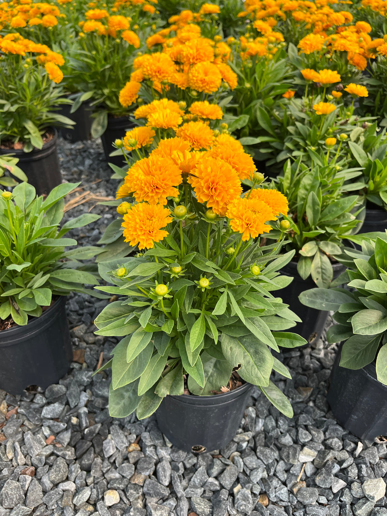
the orange flower at pixel [152, 180] - width = 56 mm
the potted plant at pixel [195, 296] long side = 422 mm
the orange bloom cluster at pixel [203, 184] physical width = 193 mm
point-to-point distance the orange flower at pixel [152, 180]–the black plastic pot at pixel [202, 418] = 394 mm
estimated width of the potted plant at pixel [195, 296] = 256 mm
the tickseed flower at pixel [215, 184]_width = 67 mm
farther object (the pot lip at pixel [213, 396] | the orange flower at pixel [152, 180]) = The pot lip
the tickseed flower at pixel [215, 184] z-depth = 591 mm
